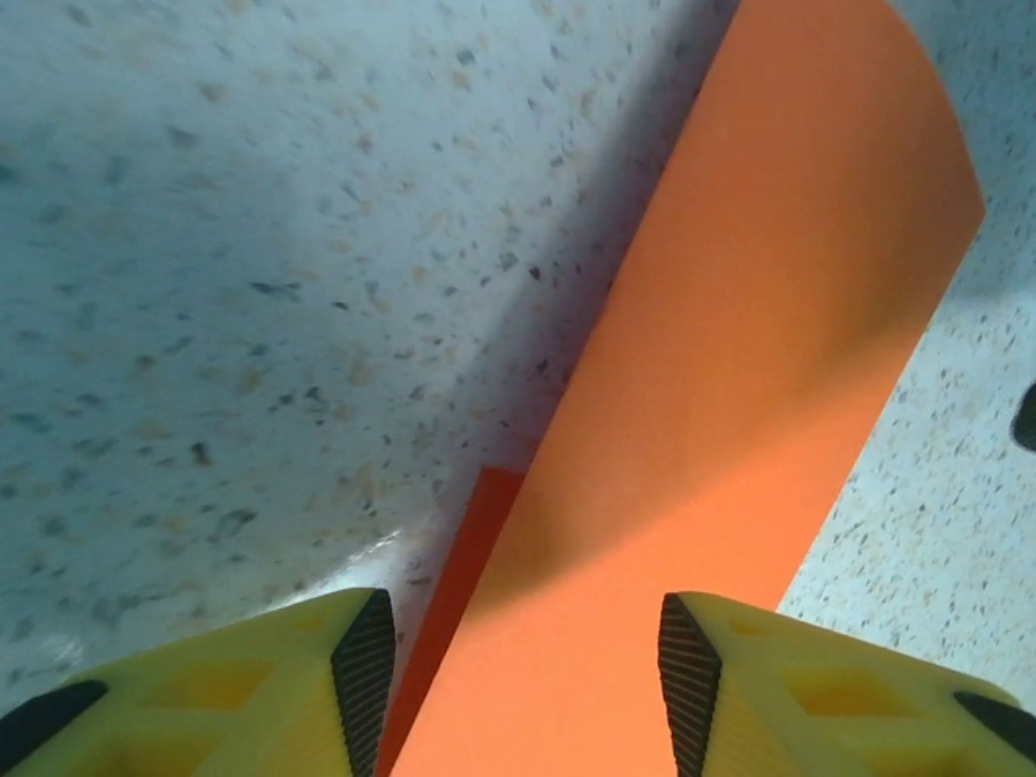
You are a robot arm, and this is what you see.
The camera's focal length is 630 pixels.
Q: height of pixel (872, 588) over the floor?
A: It's 0.0 cm up.
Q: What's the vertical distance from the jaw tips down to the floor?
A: The drop is 2.5 cm.
